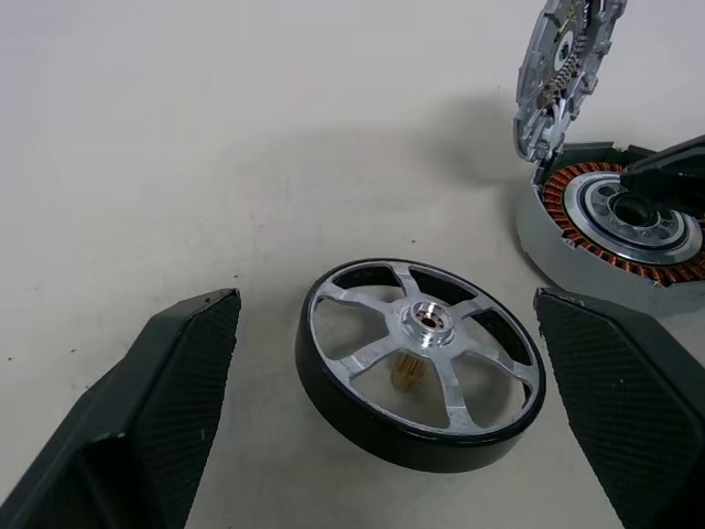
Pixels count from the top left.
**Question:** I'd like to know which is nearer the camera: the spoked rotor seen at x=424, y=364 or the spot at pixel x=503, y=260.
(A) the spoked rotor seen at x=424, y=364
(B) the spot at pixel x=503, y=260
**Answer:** A

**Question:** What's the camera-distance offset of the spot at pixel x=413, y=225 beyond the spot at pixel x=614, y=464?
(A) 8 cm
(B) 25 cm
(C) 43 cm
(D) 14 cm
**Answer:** D

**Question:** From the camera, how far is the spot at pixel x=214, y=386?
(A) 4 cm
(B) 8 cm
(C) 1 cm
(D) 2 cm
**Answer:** B

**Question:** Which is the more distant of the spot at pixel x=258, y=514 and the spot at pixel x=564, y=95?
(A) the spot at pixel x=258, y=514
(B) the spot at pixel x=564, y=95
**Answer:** B

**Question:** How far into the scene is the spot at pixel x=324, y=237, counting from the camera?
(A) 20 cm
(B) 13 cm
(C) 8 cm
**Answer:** A

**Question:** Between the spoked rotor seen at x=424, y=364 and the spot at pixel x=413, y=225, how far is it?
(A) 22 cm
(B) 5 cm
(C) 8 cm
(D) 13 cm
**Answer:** C

